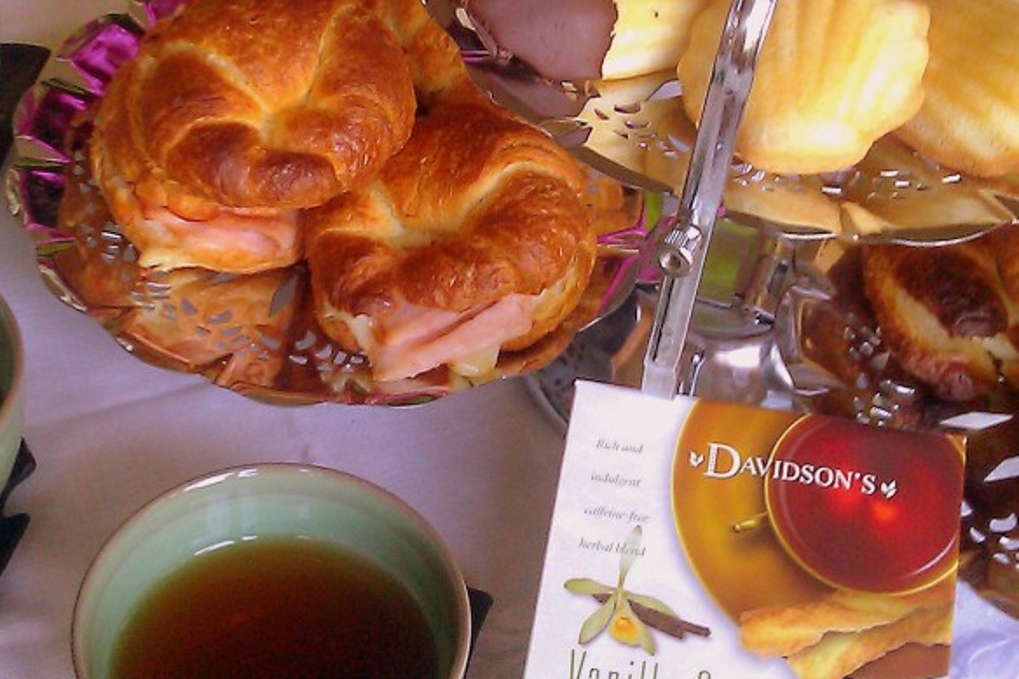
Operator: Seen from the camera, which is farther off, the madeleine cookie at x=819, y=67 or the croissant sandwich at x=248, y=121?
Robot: the croissant sandwich
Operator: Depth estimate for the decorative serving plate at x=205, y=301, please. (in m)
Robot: about 0.711 metres
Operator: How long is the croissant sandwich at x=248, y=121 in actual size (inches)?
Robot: about 3.8 inches
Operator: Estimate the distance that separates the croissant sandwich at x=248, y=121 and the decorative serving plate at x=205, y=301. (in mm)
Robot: about 55 millimetres
